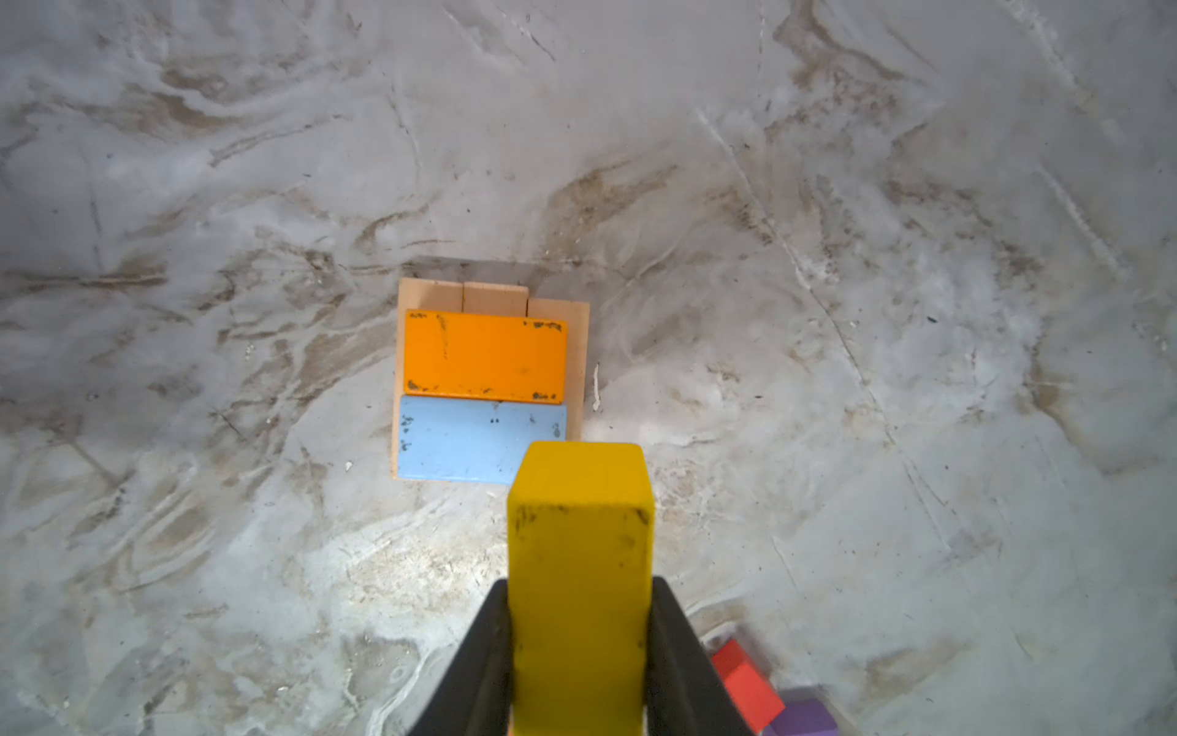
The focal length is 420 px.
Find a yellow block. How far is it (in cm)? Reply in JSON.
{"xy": [582, 497], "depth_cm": 7.9}
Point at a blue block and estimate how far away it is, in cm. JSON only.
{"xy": [463, 438], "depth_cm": 15.1}
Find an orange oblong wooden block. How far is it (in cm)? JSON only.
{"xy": [472, 356], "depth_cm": 14.9}
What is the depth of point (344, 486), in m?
0.18
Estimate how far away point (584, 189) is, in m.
0.17
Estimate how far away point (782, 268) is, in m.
0.18
